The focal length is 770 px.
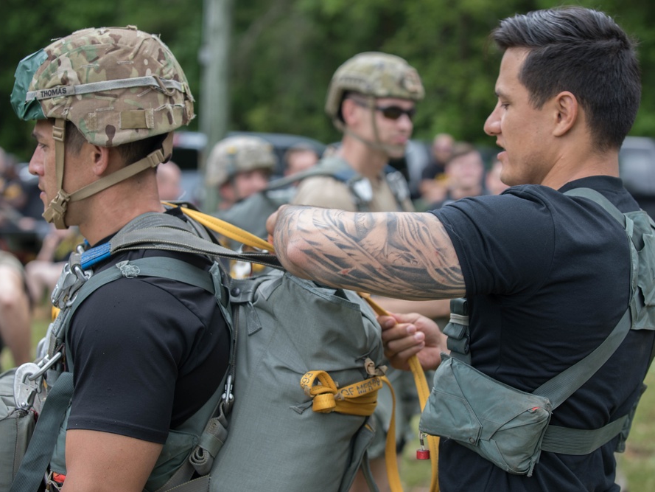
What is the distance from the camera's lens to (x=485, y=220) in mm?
1895

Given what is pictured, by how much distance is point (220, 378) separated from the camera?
2236 mm

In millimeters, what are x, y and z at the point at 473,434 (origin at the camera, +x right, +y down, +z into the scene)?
(390, 503, 2070)

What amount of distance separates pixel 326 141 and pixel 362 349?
18487mm

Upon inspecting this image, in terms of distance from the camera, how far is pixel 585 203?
6.73 feet

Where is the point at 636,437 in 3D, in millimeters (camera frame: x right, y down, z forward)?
(2628, 1624, 6585)

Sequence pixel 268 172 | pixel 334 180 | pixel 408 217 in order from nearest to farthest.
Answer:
pixel 408 217 → pixel 334 180 → pixel 268 172

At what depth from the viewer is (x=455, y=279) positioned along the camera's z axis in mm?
1901

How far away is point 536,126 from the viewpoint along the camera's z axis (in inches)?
86.6

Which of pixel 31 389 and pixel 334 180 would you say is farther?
pixel 334 180

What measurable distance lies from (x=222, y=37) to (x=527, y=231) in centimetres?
1013

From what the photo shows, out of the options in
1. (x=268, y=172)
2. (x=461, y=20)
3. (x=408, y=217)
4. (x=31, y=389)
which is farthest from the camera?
(x=461, y=20)

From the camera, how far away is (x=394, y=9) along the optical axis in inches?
686

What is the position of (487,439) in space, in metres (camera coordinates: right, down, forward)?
(0.42, 0.52, 2.06)

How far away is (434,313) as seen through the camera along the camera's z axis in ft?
12.2

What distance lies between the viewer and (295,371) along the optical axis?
87.4 inches

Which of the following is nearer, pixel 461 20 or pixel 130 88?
pixel 130 88

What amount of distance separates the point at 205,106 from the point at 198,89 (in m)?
12.9

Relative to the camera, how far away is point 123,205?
2.39 meters

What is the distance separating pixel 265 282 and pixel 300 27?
17.6 metres

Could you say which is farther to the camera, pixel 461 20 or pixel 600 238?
pixel 461 20

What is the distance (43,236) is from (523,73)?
1335cm

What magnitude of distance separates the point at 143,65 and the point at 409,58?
15508 millimetres
